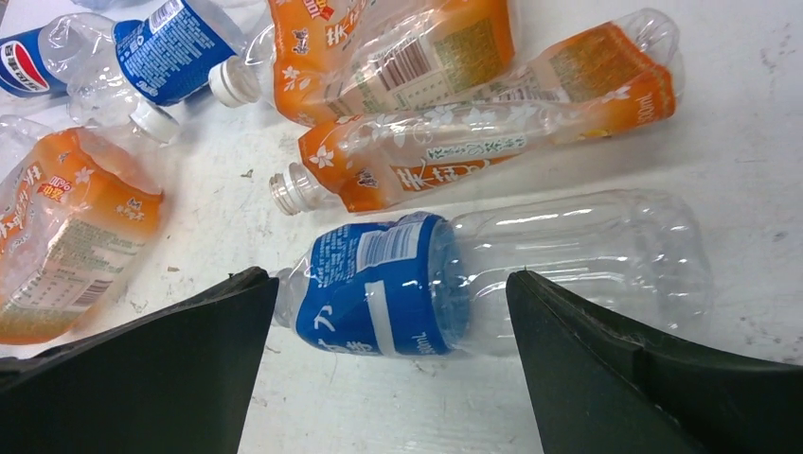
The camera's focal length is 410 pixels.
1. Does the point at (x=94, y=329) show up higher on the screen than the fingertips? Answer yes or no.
No.
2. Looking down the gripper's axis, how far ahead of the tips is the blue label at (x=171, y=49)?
That'd be 20.3 centimetres.
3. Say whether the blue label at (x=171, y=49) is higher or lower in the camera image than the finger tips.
The blue label at (x=171, y=49) is higher in the camera image.
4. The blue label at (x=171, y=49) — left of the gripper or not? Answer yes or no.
Yes.
